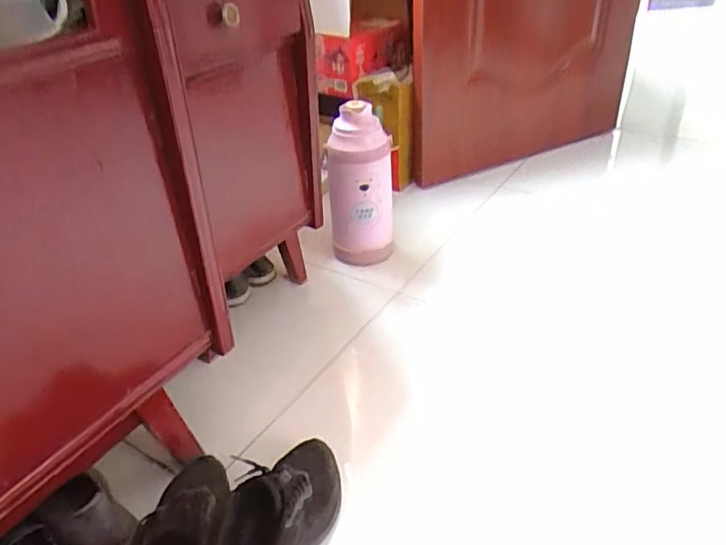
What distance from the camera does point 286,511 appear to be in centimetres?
75.1

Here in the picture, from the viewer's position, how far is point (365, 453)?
1666 millimetres

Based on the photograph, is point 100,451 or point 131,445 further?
point 131,445

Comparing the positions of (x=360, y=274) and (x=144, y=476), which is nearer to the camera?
(x=144, y=476)

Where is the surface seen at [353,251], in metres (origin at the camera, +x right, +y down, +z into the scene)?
(-0.023, -0.051, 1.408)

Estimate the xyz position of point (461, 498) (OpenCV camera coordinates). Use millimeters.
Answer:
(297, 681, 1739)

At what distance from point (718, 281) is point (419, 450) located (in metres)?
1.106

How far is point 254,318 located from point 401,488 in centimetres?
67.4

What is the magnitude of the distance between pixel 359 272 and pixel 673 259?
1101 mm

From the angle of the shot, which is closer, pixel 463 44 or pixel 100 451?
pixel 100 451

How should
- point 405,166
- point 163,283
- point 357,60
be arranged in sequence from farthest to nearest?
point 405,166 > point 357,60 > point 163,283

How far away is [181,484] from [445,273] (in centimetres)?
87.9

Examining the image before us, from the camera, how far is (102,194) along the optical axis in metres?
0.817

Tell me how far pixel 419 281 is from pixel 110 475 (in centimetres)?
78.0

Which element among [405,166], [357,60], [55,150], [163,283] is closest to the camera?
[55,150]

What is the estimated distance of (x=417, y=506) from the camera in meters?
1.719

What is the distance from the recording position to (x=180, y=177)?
865 mm

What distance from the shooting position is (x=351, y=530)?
1.683 metres

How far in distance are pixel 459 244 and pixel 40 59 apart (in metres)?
1.089

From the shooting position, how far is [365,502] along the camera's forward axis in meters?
1.685

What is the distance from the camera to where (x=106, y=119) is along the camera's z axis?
732 mm

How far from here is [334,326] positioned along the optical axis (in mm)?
1545

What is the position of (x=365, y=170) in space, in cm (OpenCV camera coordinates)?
(0.4, -21.8, 123.7)
